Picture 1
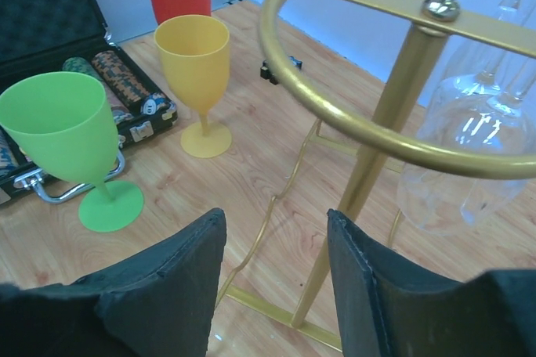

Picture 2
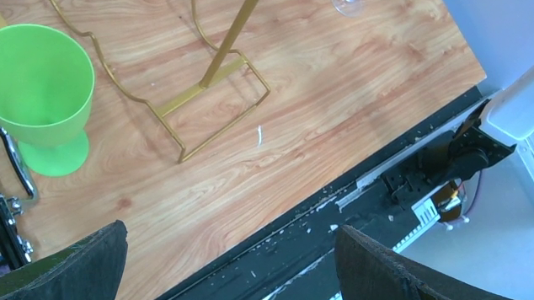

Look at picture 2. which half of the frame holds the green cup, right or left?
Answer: left
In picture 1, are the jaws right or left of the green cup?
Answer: right
